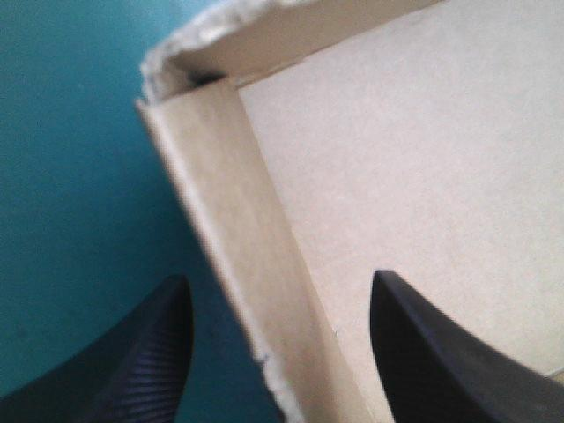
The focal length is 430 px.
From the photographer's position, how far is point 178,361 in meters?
0.104

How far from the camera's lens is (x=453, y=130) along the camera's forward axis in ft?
0.572

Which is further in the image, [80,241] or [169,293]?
[80,241]

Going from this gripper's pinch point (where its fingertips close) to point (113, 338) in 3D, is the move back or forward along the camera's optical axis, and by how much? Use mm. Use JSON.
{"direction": "back", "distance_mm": 36}

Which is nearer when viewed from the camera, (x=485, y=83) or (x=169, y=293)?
(x=169, y=293)

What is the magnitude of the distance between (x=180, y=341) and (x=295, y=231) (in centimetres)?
7.9

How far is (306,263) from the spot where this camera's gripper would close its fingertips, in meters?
0.059

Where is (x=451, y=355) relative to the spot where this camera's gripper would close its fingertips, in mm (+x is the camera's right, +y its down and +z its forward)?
(29, -3, -43)

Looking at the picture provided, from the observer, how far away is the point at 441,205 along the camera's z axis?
0.593ft

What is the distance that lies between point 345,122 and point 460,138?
0.048 metres

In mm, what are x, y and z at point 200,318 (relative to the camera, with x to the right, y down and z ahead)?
(-32, 53, 180)

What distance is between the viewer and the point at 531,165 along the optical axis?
0.182 meters

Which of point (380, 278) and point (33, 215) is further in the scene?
point (33, 215)

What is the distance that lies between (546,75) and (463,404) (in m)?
0.155

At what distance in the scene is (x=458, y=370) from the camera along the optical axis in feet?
0.237

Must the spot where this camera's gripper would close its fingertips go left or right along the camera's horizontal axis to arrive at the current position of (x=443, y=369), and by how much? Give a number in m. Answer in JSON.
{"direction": "right", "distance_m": 0.026}

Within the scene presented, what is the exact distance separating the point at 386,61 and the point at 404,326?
10.7cm

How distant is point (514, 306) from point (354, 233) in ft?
0.272

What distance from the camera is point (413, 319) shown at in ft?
0.294

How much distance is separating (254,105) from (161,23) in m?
0.042

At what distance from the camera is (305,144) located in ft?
0.552

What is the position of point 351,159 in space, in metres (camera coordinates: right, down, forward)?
(0.029, -0.012, 0.172)

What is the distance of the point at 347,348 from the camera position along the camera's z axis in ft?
0.624

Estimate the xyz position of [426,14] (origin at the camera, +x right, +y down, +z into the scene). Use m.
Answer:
(0.055, -0.065, 0.163)

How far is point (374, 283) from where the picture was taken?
0.374ft
